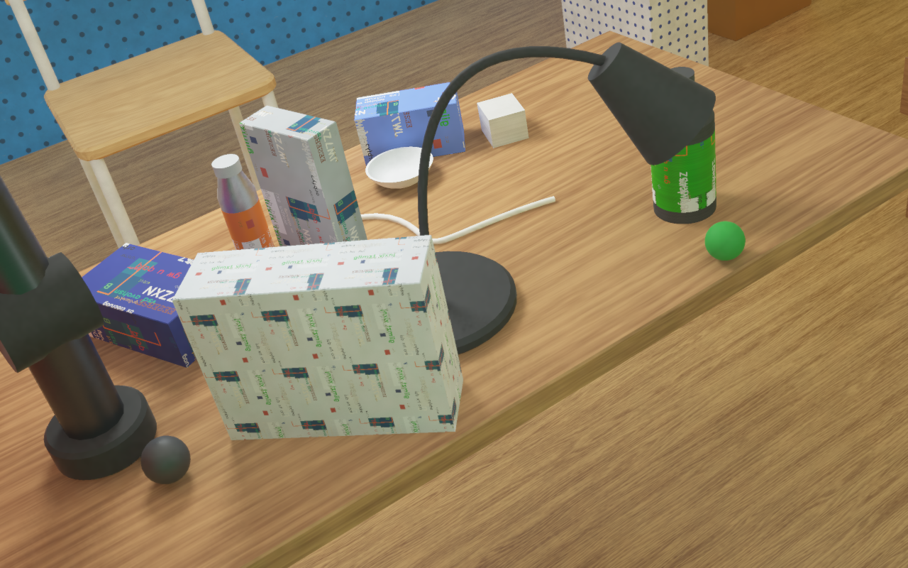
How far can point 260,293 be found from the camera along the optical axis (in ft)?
2.700

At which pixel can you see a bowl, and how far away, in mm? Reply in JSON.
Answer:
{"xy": [396, 167], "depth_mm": 1286}

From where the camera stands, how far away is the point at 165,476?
880 mm

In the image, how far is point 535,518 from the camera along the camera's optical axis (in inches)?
65.42

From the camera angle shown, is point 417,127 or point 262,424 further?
point 417,127

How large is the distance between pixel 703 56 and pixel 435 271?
1976 millimetres

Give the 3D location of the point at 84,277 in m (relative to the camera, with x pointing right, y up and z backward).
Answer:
(-0.402, 0.007, -1.097)

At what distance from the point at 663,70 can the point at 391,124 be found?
50.4 centimetres

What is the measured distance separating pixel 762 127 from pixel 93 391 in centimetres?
81.8

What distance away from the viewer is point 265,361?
0.868 metres

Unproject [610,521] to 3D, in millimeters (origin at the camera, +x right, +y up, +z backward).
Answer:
(253, -384, -1631)

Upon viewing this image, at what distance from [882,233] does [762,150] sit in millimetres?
1074

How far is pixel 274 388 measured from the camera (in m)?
0.886

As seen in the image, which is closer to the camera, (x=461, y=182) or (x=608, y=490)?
(x=461, y=182)

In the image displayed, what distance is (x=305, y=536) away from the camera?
2.741 feet

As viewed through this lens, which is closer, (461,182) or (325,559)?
(461,182)

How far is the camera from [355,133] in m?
2.890

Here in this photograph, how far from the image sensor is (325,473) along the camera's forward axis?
0.881m
